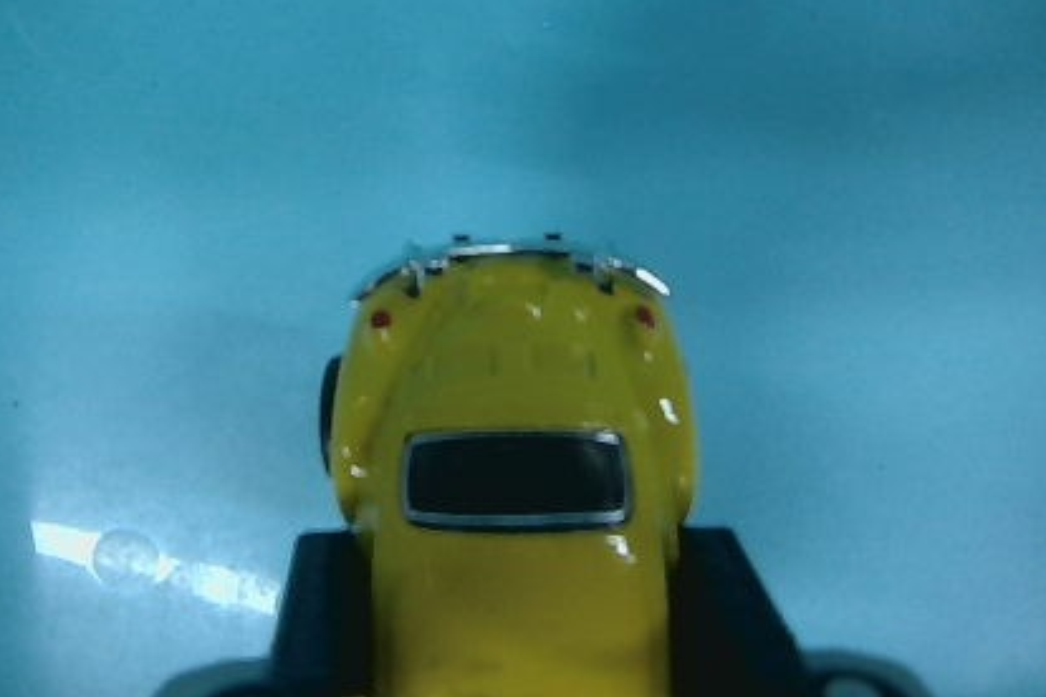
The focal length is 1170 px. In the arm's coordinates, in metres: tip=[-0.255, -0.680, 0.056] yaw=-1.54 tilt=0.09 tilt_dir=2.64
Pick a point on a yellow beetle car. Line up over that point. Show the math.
Yellow beetle car: pixel (509, 554)
Going straight down, the gripper lands at: (514, 600)
Gap right in the image ≈ -0.001 m
Gap up in the image ≈ 0.018 m
Image right, in the arm's axes = (cos(yaw), sin(yaw)) = (cos(-1.54), sin(-1.54)) = (0.031, -1.000)
Image up, in the arm's axes = (-sin(yaw), cos(yaw)) = (1.000, 0.031)
Move = gap right × image right + gap up × image up = -0.001 × (0.031, -1.000) + 0.018 × (1.000, 0.031) = (0.018, 0.002) m
New position = tip + move = (-0.255, -0.680) + (0.018, 0.002) = (-0.237, -0.678) m
Distance to move = √(0.018² + 0.002²) = 0.018 m
Lined up before the move (within 0.02 m)? 0.018 < 0.02, so yes
